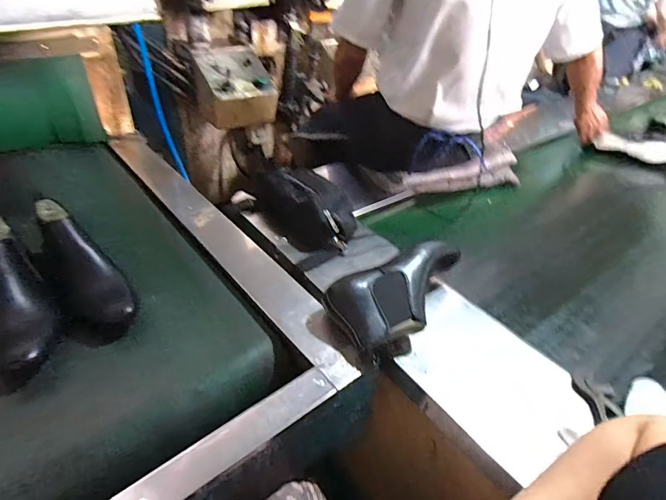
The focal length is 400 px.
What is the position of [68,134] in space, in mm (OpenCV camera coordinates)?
(-711, -312, 1089)

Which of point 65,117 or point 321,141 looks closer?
point 65,117

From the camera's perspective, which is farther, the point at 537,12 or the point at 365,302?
the point at 537,12

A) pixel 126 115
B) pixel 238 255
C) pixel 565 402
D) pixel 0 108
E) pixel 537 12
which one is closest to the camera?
pixel 565 402

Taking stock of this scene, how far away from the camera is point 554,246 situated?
91.9 cm

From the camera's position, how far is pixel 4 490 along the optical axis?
0.476 m

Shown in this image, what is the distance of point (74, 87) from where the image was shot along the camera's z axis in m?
1.028

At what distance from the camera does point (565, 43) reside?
1.000 meters

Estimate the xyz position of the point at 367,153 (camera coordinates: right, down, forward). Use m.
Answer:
(0.104, -0.292, 1.224)

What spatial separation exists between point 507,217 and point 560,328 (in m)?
0.348

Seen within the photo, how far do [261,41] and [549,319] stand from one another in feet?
5.164

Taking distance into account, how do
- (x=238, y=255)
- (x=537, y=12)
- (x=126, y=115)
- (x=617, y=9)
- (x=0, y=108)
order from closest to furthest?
(x=238, y=255) → (x=537, y=12) → (x=0, y=108) → (x=126, y=115) → (x=617, y=9)

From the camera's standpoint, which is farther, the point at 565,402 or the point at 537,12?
the point at 537,12

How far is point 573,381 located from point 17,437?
76.5 cm

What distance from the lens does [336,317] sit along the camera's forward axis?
598 mm

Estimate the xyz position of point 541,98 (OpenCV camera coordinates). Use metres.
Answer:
(1.036, -0.752, 2.010)

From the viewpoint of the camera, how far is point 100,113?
3.596 ft

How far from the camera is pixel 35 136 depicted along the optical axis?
1.059m

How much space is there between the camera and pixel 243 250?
752 millimetres

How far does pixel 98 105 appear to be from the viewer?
1074 millimetres

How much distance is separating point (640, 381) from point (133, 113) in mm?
1335

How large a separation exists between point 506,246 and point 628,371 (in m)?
0.353

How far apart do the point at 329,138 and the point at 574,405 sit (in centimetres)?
96.7
